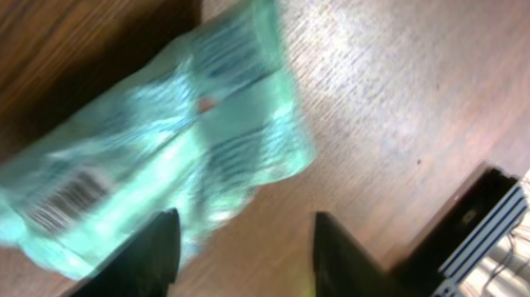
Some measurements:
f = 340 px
Prompt: How wide is the barcode at (62, 208), for grasping purposes in inches? Leave out the unit.
Response: 0.5

Prompt: Estimate how far the barcode at (62, 208) lies from the teal plastic packet at (191, 135) in the physical scene. [inches] Leave out the unit.
Response: 1.9

Prompt: What is the depth value of the teal plastic packet at (191, 135) in inches? Leave out the unit.
Response: 4.9

